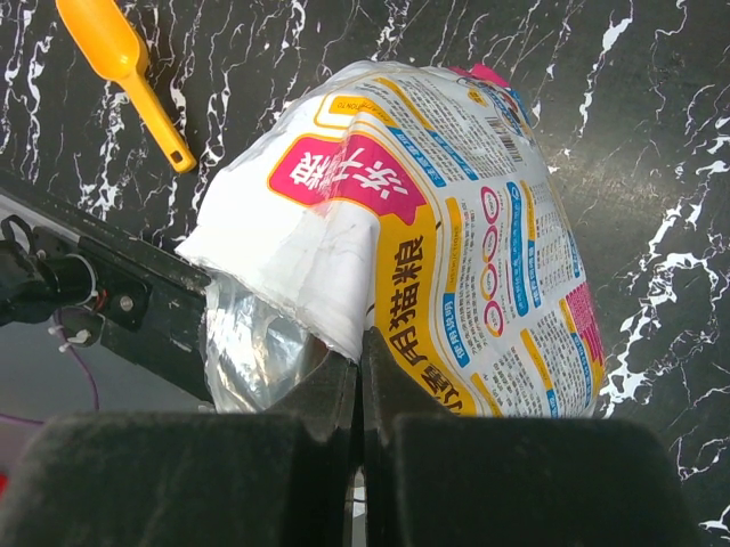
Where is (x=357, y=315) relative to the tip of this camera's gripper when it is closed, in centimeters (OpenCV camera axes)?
(-0.1, -0.9, -1.9)

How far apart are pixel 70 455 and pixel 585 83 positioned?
17.32 inches

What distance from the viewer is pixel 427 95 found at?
8.51 inches

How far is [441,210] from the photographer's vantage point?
17.3 centimetres

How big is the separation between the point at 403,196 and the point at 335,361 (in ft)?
0.25

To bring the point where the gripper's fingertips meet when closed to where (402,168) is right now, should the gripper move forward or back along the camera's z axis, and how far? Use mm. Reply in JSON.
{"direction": "forward", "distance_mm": 19}

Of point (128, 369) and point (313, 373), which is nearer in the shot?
point (313, 373)

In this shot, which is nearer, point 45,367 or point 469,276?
point 469,276

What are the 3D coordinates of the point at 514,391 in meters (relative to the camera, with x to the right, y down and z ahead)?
(0.063, 0.048, 0.189)

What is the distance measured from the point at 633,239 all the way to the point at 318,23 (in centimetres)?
35.7

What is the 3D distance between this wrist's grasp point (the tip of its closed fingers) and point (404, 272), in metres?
0.03

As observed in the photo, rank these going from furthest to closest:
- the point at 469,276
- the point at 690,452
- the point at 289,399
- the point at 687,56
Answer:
1. the point at 690,452
2. the point at 687,56
3. the point at 469,276
4. the point at 289,399

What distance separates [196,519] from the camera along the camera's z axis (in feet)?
0.10

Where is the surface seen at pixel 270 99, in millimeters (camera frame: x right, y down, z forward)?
(-99, -187, 466)

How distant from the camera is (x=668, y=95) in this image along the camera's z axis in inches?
14.14

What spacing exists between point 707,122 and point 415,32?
256mm

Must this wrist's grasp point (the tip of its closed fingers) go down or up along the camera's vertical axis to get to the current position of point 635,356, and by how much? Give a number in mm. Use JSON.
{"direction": "down", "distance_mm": 50}

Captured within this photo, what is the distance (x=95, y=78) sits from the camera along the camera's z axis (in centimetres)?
53.0

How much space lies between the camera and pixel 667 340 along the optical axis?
15.17 inches

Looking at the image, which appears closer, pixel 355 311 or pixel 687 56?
pixel 355 311

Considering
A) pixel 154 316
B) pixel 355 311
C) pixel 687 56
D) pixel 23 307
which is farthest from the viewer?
pixel 154 316

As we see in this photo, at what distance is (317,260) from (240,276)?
4.8cm

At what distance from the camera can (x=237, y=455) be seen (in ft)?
0.10

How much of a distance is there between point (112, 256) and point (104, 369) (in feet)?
0.52

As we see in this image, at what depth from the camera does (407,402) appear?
8.4cm

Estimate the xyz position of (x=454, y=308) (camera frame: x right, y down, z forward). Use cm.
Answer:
(3.5, 1.2, 17.6)

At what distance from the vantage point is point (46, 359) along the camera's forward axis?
626 mm
